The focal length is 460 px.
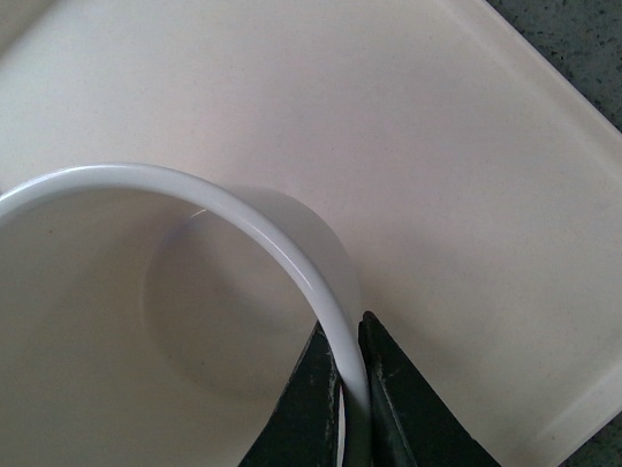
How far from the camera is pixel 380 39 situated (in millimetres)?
193

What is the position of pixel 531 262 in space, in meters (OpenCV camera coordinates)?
(0.090, 0.012, 0.187)

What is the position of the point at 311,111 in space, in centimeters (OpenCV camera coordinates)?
(0.0, -5.2, 19.4)

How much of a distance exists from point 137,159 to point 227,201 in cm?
13.9

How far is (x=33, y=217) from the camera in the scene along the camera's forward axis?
9.0 cm

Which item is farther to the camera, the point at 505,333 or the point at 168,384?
the point at 505,333

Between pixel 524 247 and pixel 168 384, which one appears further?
pixel 524 247

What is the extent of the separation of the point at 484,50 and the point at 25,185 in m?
0.178

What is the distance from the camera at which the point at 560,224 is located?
7.33 inches

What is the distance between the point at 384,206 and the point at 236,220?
0.122 metres

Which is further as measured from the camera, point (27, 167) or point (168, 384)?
point (27, 167)

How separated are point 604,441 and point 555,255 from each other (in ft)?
0.255

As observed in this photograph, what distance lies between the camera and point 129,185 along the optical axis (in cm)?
8.0

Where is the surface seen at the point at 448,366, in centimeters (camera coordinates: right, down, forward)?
(5.6, 5.4, 18.9)

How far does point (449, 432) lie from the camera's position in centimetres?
6.7

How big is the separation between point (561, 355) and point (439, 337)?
0.050 meters

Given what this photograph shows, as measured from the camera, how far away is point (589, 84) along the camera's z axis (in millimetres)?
187

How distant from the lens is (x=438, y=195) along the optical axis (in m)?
0.190

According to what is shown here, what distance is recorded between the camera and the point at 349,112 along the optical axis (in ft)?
0.634

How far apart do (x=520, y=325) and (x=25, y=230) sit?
0.577ft

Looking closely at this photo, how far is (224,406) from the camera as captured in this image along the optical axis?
17.3 cm
